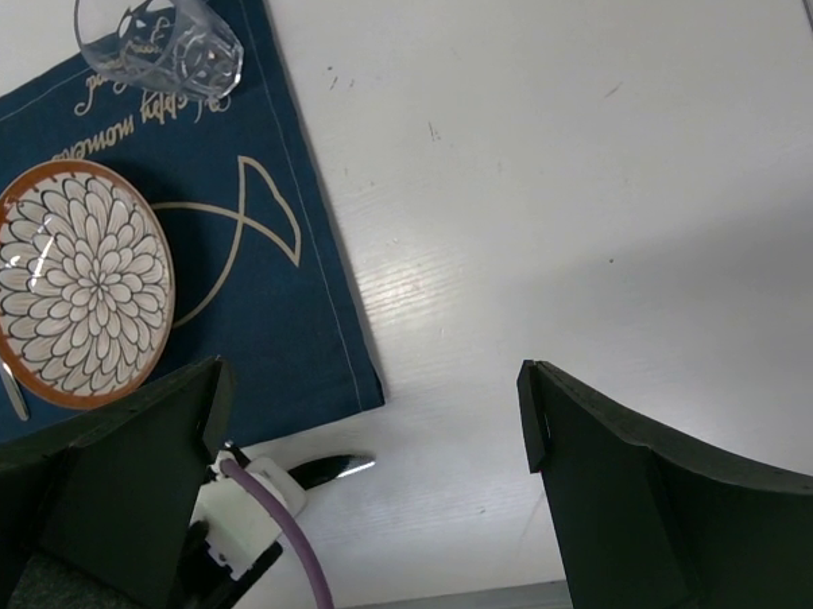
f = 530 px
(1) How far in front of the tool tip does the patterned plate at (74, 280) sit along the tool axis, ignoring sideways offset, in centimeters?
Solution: 23.4 centimeters
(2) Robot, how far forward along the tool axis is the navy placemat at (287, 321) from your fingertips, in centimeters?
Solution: 17.8 centimeters
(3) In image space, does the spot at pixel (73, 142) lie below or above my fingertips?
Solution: above
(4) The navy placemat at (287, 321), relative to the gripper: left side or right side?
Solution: left
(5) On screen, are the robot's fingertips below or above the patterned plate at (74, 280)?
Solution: below
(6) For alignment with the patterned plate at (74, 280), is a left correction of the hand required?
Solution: yes
